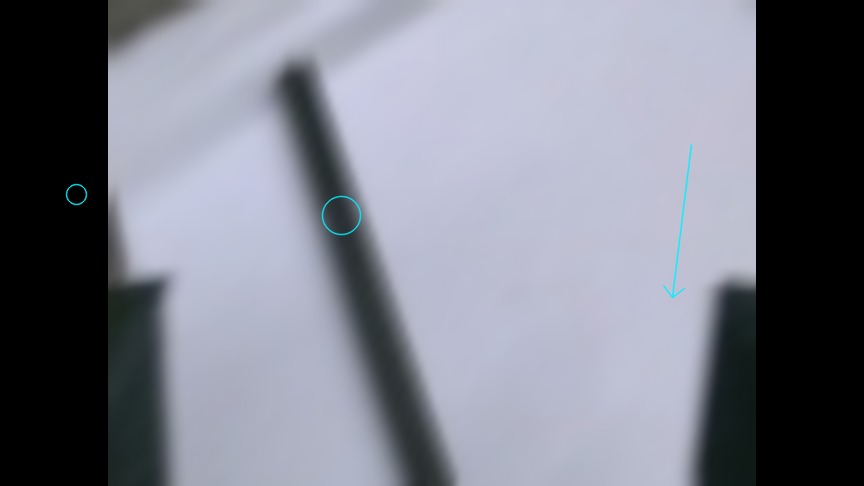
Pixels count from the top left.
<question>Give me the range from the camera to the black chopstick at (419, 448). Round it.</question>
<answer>The black chopstick at (419, 448) appears at a camera distance of 17cm.</answer>
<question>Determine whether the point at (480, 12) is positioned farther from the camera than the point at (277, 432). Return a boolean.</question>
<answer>True</answer>
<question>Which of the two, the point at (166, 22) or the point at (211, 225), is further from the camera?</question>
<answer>As for the point at (166, 22) and the point at (211, 225), the farther away is the point at (166, 22).</answer>
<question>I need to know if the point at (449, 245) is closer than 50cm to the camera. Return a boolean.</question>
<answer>True</answer>
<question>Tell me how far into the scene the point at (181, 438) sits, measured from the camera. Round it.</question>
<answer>The depth of the point at (181, 438) is 16cm.</answer>
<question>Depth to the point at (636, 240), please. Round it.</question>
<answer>The point at (636, 240) lies at roughly 20cm from the camera.</answer>
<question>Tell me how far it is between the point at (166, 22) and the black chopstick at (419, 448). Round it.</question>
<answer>Going straight from the point at (166, 22) to the black chopstick at (419, 448) covers 10cm.</answer>
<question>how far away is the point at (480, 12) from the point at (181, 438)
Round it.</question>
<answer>The point at (480, 12) lies at a distance from the point at (181, 438) of about 12cm.</answer>
